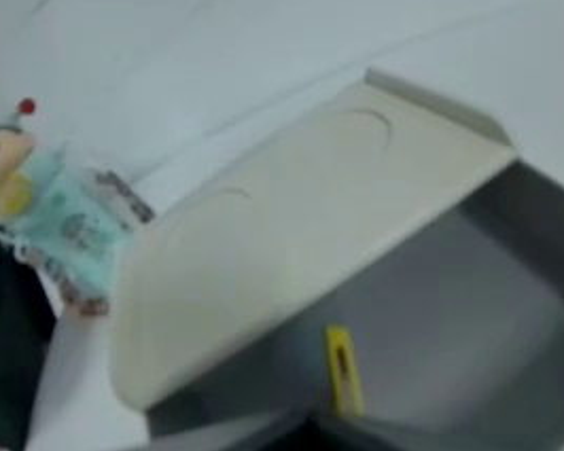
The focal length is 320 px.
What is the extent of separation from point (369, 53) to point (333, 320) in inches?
16.47

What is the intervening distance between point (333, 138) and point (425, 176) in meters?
0.073

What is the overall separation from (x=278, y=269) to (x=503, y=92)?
0.930 ft

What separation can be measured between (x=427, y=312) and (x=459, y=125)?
0.357 ft

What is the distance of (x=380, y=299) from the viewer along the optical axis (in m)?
0.190

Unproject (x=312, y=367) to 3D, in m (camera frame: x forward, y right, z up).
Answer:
(0.182, 0.018, -0.086)

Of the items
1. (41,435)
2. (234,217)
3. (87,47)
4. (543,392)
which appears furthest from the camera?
(87,47)

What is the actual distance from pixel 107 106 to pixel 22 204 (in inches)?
12.69

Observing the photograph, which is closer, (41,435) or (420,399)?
(420,399)

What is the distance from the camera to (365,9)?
0.399m

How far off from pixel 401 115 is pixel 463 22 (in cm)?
37.0

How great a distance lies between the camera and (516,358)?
13.0cm

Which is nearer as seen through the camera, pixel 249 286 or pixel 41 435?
pixel 249 286

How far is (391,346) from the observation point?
0.553ft

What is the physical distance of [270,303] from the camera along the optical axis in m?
0.149

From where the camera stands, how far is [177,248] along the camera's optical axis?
0.211 metres

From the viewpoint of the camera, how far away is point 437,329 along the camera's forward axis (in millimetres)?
162

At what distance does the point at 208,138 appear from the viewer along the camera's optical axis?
531mm

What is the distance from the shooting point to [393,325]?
0.176m

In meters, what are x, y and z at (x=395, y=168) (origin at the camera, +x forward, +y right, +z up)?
(0.165, 0.060, 0.032)

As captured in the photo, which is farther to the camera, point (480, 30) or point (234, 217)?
point (480, 30)

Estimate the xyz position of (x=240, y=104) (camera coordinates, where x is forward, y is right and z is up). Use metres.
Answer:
(0.500, -0.067, 0.193)

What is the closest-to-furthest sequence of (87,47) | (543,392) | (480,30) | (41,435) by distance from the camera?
(543,392)
(41,435)
(480,30)
(87,47)
